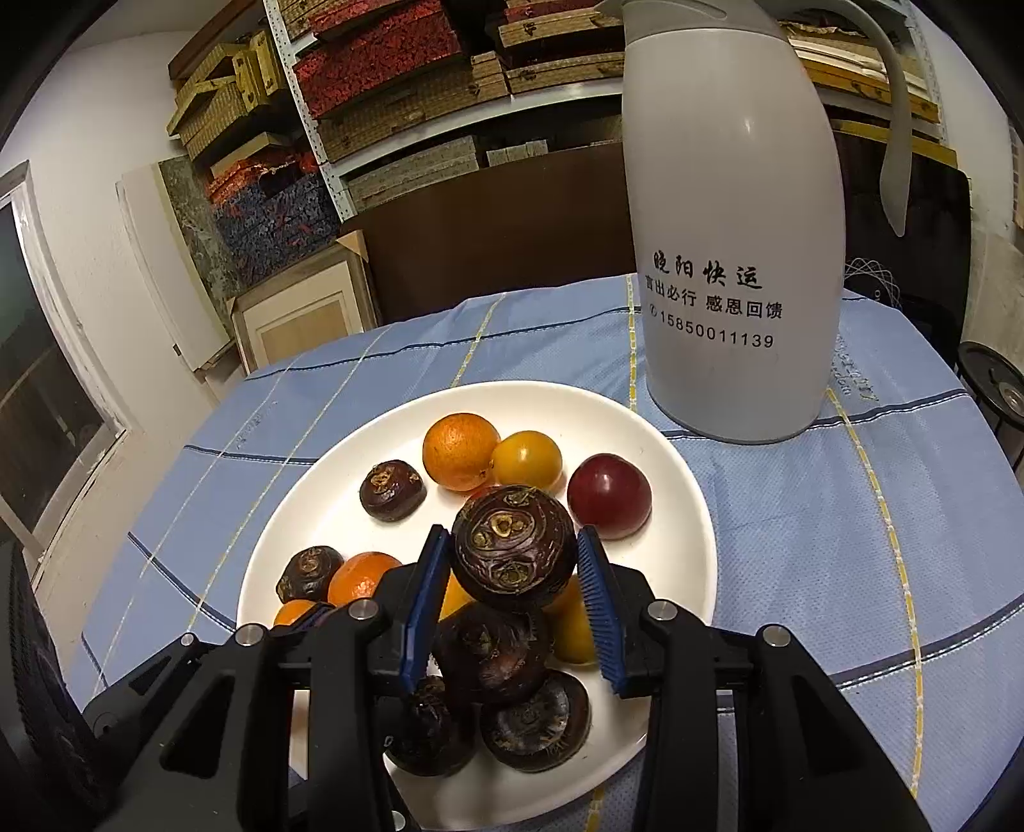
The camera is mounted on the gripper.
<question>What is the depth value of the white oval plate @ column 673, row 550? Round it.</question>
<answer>It's about 16cm away.</answer>
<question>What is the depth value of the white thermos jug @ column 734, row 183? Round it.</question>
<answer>It's about 13cm away.</answer>
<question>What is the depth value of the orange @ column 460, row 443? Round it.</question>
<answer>It's about 21cm away.</answer>
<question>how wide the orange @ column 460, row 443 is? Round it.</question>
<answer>4cm wide.</answer>
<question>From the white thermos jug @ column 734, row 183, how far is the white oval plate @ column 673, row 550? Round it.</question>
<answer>I get 17cm.</answer>
